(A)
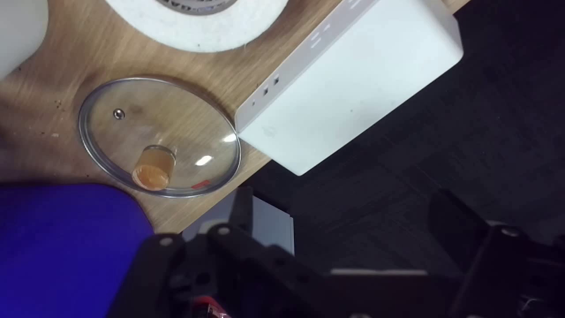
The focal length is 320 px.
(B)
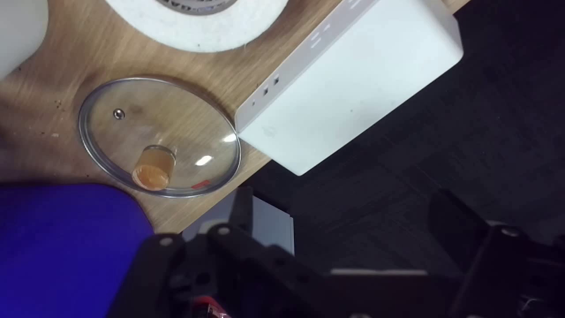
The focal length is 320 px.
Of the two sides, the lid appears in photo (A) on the left.
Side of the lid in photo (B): left.
